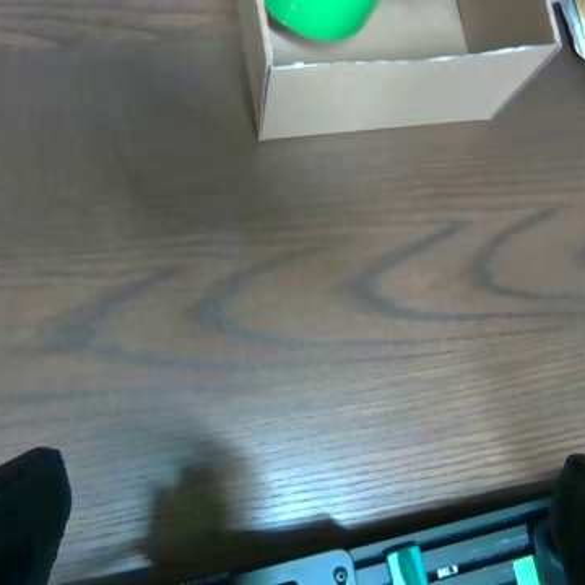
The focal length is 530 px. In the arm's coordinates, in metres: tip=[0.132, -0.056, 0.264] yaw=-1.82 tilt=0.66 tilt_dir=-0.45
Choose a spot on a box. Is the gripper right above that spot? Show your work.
Box: pixel (454, 82)
Spot straight below the gripper: (244, 414)
Gap right in the image ≈ 0.126 m
Gap up in the image ≈ 0.217 m
Image right, in the arm's axes = (cos(yaw), sin(yaw)) = (cos(-1.82), sin(-1.82)) = (-0.247, -0.969)
Image up, in the arm's axes = (-sin(yaw), cos(yaw)) = (0.969, -0.247)
Move = gap right * image right + gap up * image up = 0.126 * (-0.247, -0.969) + 0.217 * (0.969, -0.247) = (0.179, -0.176) m
New position = tip + move = (0.132, -0.056) + (0.179, -0.176) = (0.311, -0.232) m
Length of the move = sqrt(0.179^2 + (-0.176)^2) = 0.251 m
Lined up (within 0.02 m)? 0.251 >= 0.02, so no
